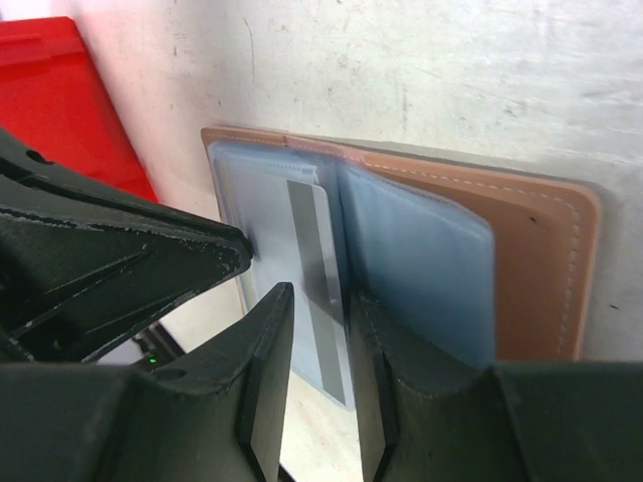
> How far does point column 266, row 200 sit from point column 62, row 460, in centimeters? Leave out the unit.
13.6
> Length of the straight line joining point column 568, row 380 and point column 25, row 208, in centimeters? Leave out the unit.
14.6
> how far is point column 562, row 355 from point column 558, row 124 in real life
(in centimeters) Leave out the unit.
5.2
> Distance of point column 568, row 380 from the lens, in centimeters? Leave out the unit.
3.3
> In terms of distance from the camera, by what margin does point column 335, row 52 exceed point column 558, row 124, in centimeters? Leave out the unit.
3.8
